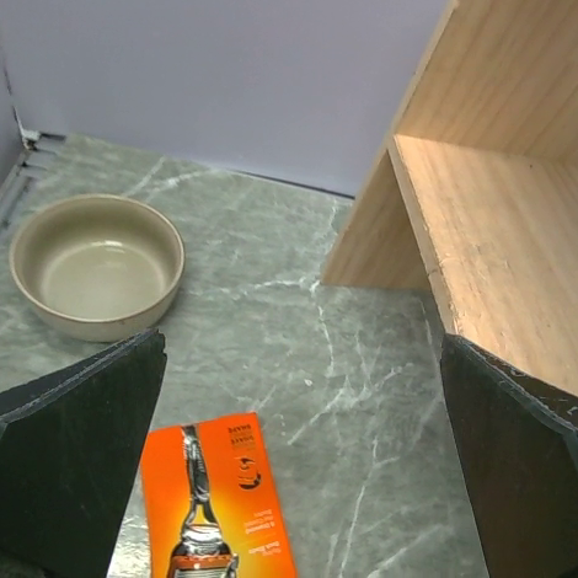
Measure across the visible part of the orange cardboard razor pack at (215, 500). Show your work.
Real span ≈ 9.9 cm
Opposite edges: (147, 507), (277, 494)
Span in pixels = √((277 - 147)² + (507 - 494)²) = 131 px
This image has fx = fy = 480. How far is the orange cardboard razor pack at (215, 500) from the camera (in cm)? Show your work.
Distance = focal length · real span / span in pixels = 480 · 9.9 / 131 = 36.3 cm
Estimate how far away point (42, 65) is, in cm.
51.5
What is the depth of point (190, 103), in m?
0.559
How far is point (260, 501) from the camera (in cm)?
38.3
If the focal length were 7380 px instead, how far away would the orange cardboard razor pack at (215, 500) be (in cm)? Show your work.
Distance = focal length · real span / span in pixels = 7380 · 9.9 / 131 = 557.7 cm
